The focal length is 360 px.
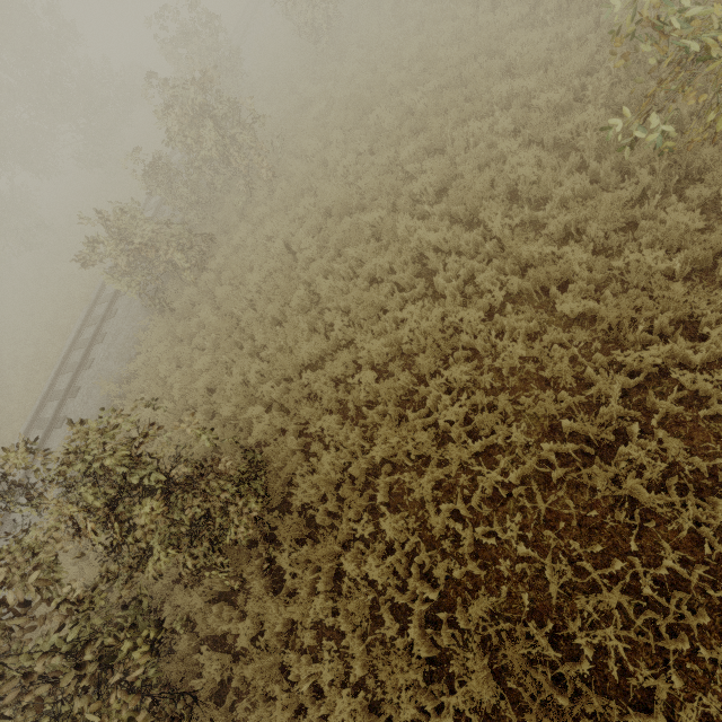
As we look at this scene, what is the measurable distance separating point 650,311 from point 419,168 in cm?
676

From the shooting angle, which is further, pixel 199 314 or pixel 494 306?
pixel 199 314

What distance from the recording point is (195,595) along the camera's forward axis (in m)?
6.50

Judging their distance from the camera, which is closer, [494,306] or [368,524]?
[368,524]

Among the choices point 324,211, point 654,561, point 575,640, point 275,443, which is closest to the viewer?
point 575,640

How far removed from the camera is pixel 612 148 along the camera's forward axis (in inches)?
261

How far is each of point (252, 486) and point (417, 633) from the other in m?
3.16

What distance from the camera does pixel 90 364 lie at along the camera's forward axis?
12.4 m

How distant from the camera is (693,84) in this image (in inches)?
162

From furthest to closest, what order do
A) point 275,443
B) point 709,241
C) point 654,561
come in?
point 275,443 > point 709,241 > point 654,561

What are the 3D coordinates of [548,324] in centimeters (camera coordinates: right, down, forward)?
(313, -61, 602)

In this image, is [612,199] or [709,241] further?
[612,199]

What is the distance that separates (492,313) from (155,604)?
8866mm

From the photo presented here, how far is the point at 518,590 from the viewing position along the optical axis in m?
4.70

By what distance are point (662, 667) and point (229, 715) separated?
6.04m

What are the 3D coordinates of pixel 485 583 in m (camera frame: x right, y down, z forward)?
(1.69, 3.02, 4.89)

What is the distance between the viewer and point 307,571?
19.1ft

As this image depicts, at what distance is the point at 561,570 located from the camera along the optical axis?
4574mm

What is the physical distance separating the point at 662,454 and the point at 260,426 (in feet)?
21.3

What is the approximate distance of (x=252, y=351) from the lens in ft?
30.6

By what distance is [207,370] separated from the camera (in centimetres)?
973

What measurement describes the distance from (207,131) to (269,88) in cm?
812

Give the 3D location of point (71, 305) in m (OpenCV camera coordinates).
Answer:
(-13.65, -2.63, 17.03)
